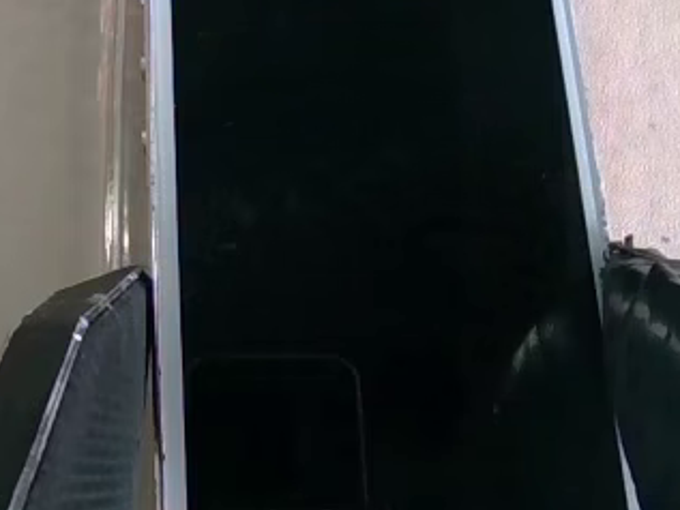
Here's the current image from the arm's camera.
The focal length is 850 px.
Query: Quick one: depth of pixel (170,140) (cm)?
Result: 10.2 cm
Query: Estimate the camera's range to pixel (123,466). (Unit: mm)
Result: 87 mm
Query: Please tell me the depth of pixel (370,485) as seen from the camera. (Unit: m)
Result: 0.095 m
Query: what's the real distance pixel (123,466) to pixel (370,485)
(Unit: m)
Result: 0.027 m
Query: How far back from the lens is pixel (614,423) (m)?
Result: 0.099 m
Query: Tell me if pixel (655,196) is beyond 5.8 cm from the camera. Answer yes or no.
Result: Yes
